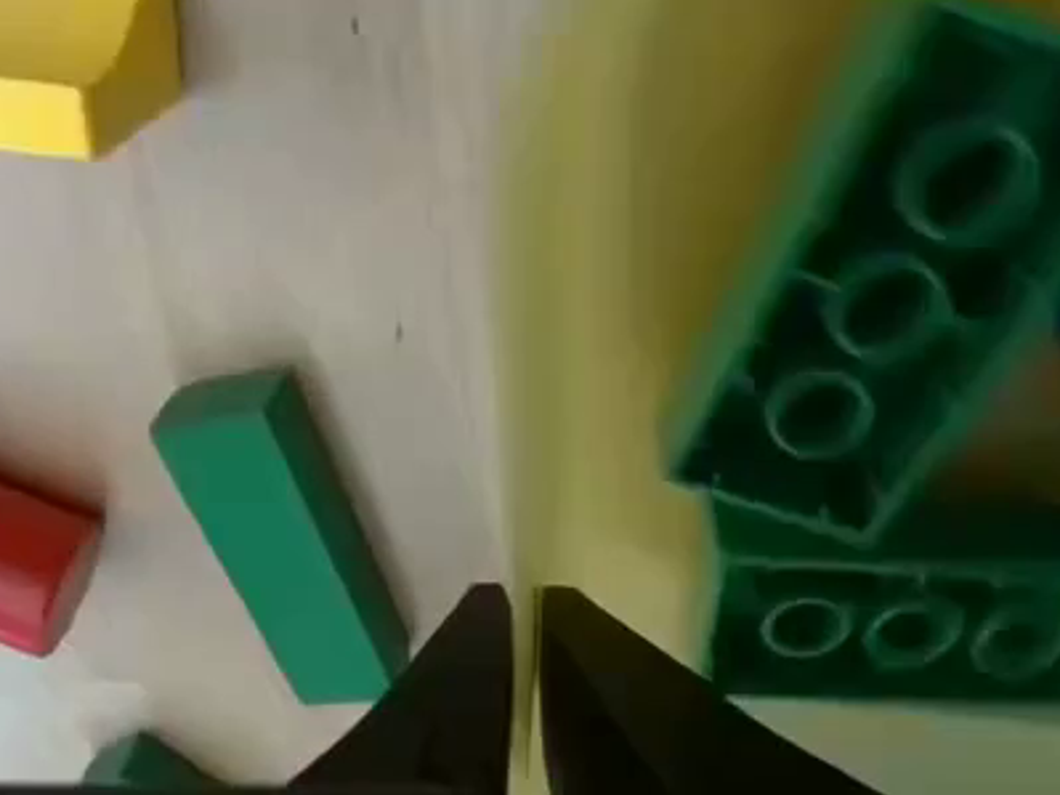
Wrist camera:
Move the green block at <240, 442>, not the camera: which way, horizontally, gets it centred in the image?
right

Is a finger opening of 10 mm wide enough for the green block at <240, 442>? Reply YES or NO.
NO

